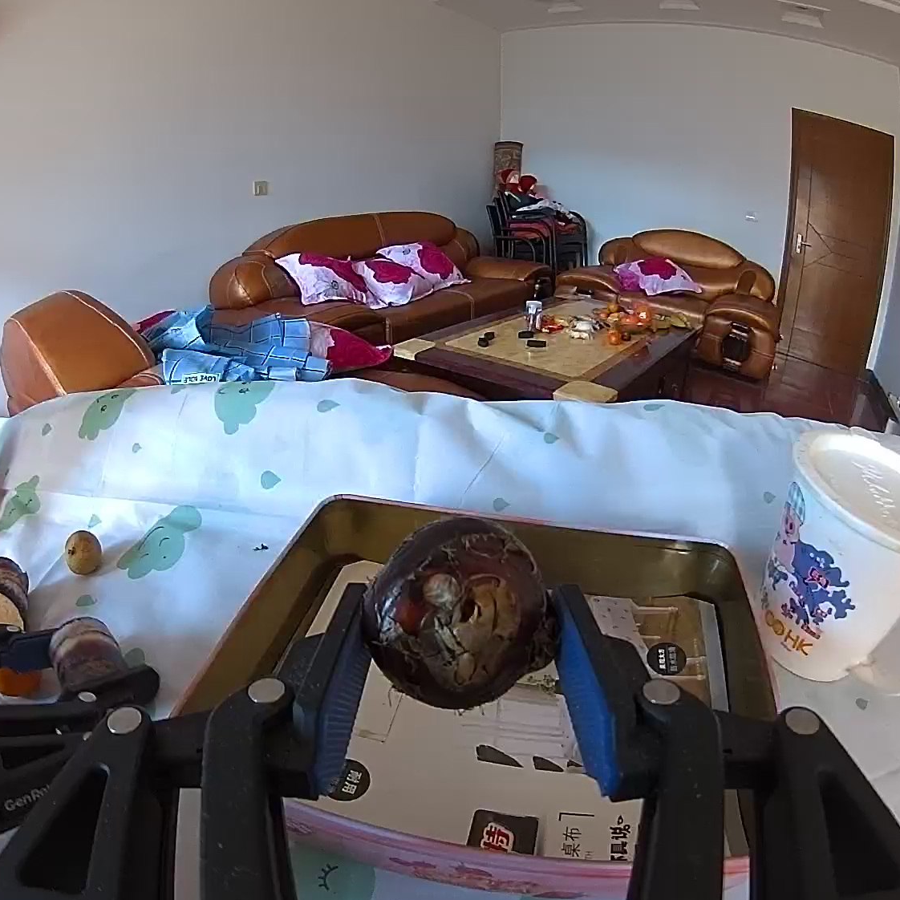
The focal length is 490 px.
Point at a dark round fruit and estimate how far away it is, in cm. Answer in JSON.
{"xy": [460, 617], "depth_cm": 9.6}
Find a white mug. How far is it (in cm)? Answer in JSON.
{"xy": [869, 530], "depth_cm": 13.7}
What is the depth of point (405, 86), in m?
2.862
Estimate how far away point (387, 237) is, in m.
2.912
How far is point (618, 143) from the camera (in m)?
3.357
